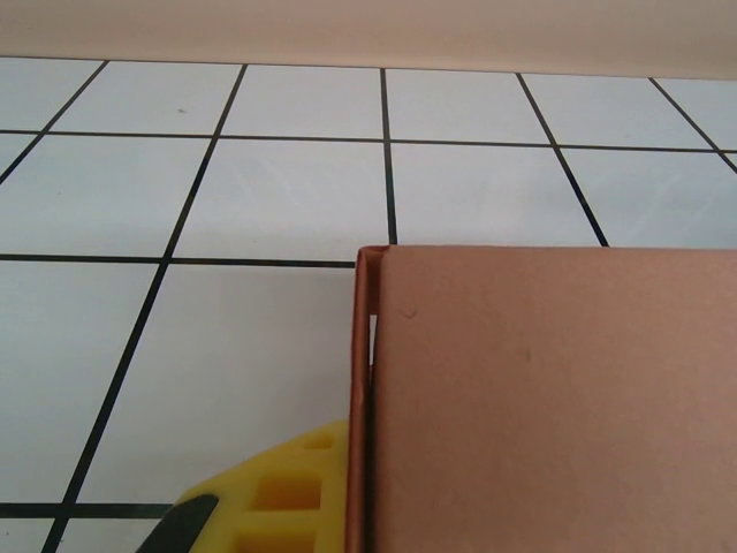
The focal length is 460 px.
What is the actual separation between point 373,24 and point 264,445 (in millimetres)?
321

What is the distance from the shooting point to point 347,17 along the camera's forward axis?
34.3 centimetres

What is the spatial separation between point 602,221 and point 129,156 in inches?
9.90

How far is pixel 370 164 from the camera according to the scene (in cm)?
25.0

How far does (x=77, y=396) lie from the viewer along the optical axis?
0.15 meters

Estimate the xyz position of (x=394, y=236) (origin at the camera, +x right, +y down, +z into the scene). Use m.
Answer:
(0.013, -0.020, 0.212)

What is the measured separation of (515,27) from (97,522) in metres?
0.39

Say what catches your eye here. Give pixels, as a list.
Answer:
- paper box [540,403]

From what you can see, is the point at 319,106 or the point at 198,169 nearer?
the point at 198,169

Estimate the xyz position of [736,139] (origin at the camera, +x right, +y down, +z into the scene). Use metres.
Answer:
(0.230, -0.086, 0.281)

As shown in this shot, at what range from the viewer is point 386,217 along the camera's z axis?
8.71 inches

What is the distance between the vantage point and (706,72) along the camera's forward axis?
13.87 inches

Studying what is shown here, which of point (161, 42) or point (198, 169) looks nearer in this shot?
point (198, 169)

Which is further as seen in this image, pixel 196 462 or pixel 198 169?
pixel 198 169

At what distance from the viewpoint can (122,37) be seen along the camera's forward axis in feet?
1.15

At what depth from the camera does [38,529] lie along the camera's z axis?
12.7 cm

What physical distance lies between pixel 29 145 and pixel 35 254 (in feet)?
0.31

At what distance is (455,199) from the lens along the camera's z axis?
9.13 inches
